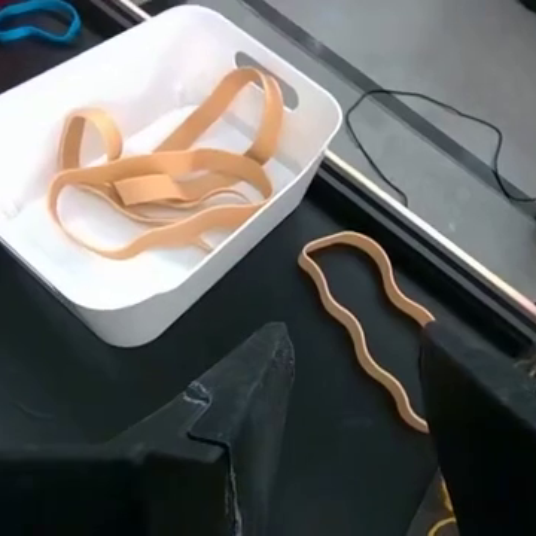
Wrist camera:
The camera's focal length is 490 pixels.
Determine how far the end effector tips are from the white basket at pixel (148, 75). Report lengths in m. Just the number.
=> 0.276
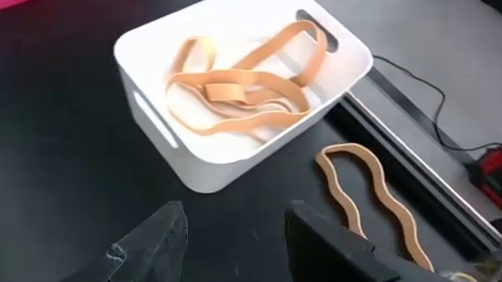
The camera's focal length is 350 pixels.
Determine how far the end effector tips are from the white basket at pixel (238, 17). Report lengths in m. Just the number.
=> 0.280
